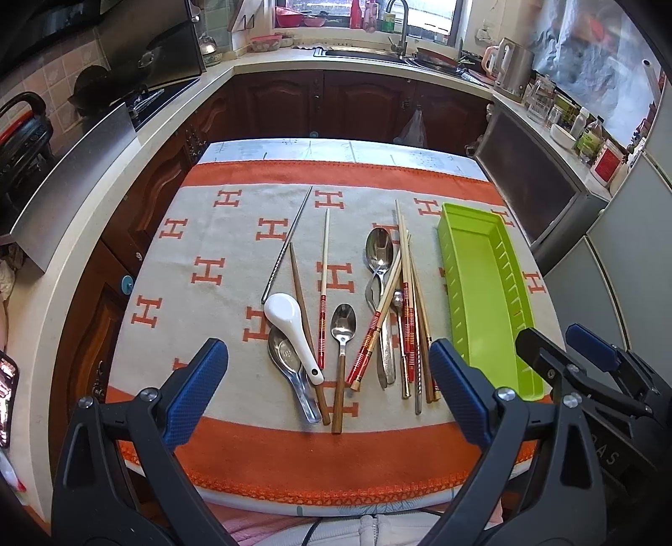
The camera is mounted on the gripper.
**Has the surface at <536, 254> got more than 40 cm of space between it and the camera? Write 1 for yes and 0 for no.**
1

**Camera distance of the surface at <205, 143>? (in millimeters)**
around 659 mm

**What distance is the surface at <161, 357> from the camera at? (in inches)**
around 10.1 in

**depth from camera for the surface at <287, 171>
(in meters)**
around 0.461 m

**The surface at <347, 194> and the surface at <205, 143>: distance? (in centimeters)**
around 52.9 cm

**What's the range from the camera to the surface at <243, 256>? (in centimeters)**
around 34.8 cm

